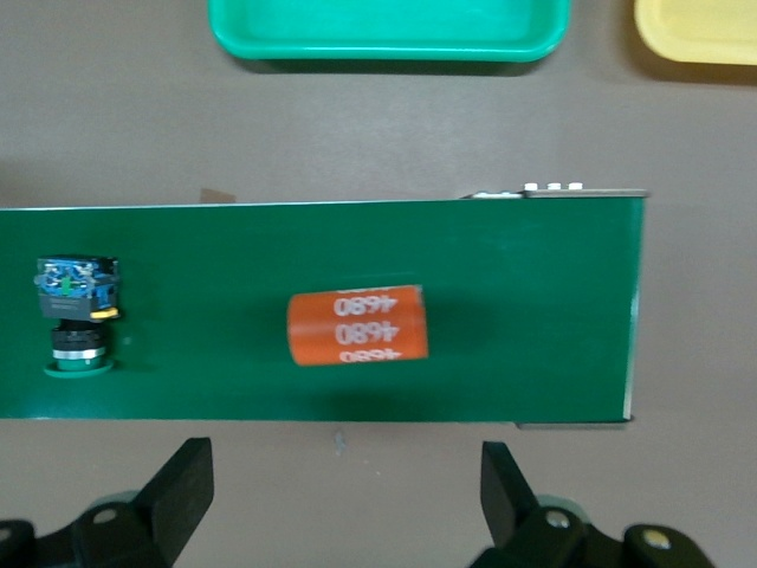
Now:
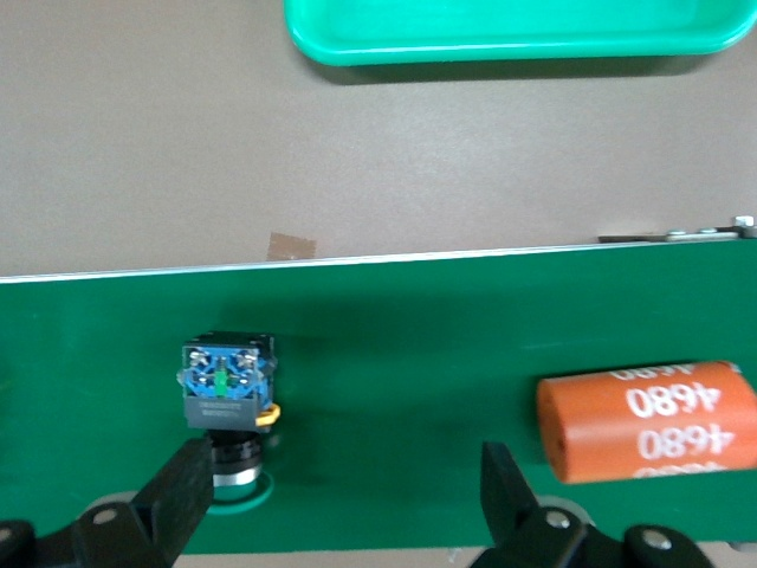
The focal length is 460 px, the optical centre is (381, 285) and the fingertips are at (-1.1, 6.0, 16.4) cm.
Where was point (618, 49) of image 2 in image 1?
[458, 55]
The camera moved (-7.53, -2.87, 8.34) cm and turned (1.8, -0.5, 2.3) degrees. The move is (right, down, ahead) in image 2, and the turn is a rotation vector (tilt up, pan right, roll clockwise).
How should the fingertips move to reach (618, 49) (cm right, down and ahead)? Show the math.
Match in image 1: (458, 55)
Lens distortion: small
With the camera's turn undone = (458, 55) rotated by (-1.8, 0.5, -2.3) degrees = (452, 70)
Shift in x = 452 - 618 = -166 px
Pixels from centre = 452 - 381 = 71 px
Depth = (focal length · move right - pixels from centre · move ahead) / shift = (460 · (-7.53) - 71 · 8.34) / (-166) = (-3463.8 - 592.14) / (-166) = -4055.94 / (-166) = 24.4 cm
Right of the camera ≈ 12.7 cm
Down from the camera ≈ -12.7 cm
From the fingertips = (right, down, depth) - fingertips = (12.7, -12.7, 24.4) - (-1.1, 6.0, 16.4) = (13.8, -18.7, 8.0) cm
Between the fingers? no
